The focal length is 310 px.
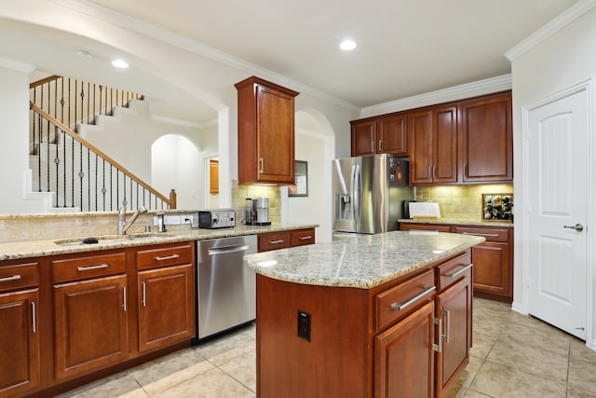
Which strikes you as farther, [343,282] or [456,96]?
[456,96]

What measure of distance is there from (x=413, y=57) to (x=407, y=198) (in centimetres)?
192

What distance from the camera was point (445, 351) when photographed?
1.69 m

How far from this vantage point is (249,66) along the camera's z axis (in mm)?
3570

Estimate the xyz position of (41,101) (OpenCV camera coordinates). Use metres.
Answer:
(-3.93, -1.50, 4.80)

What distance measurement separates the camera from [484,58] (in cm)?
343

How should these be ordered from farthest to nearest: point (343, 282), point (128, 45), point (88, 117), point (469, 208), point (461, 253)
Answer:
point (88, 117)
point (469, 208)
point (128, 45)
point (461, 253)
point (343, 282)

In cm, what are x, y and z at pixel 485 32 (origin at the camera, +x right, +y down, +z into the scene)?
(174, -154, 290)

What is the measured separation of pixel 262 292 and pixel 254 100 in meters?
2.41

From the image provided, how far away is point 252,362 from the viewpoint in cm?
233

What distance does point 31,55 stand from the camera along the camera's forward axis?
325cm

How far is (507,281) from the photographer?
11.4 feet

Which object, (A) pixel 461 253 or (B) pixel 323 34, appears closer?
(A) pixel 461 253

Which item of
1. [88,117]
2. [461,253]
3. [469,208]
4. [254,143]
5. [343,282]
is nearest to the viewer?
[343,282]

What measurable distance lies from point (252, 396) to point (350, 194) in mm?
3001

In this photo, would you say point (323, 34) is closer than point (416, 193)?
Yes

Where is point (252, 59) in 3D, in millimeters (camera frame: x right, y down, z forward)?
(-497, -1538, 3447)

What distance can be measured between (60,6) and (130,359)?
262 cm

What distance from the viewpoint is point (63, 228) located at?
237 centimetres

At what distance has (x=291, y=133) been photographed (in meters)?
3.64

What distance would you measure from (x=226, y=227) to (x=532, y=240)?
3.04 m

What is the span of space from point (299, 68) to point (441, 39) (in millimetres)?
1528

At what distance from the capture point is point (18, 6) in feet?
7.07
